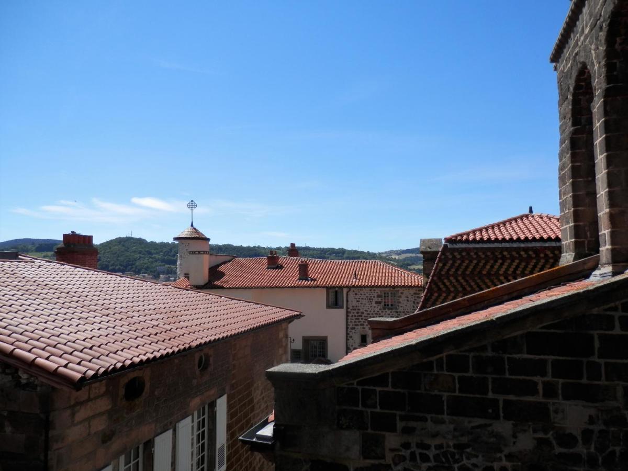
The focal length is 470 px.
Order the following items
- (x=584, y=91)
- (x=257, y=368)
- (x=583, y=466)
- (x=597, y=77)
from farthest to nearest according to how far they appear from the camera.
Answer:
(x=257, y=368)
(x=584, y=91)
(x=597, y=77)
(x=583, y=466)

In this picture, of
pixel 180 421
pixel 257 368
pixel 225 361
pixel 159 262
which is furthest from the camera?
pixel 159 262

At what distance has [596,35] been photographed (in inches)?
189

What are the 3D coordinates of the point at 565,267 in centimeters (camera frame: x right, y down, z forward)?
(281, 35, 527)

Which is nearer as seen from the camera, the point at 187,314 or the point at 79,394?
the point at 79,394

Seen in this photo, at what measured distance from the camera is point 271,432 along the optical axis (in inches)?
187

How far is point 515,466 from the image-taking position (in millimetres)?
3828

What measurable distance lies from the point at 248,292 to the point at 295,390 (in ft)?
77.4

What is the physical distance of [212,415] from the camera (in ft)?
27.1

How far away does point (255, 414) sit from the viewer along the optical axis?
10156 mm

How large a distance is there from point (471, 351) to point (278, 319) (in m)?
7.59

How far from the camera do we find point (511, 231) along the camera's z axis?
10242 mm

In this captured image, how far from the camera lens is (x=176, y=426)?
7.01m

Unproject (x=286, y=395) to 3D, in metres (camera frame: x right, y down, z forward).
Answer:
(-0.25, 1.49, 4.37)

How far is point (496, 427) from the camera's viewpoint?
12.8 feet

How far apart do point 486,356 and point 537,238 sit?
6.37 metres

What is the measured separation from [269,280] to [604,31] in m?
24.4

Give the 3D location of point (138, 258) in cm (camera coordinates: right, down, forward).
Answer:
(-2600, 338, 7000)

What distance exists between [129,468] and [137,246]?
247 feet

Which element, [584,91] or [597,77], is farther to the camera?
[584,91]

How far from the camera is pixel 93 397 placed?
17.6ft

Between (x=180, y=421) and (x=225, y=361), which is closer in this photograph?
(x=180, y=421)

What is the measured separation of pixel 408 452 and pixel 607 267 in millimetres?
2558
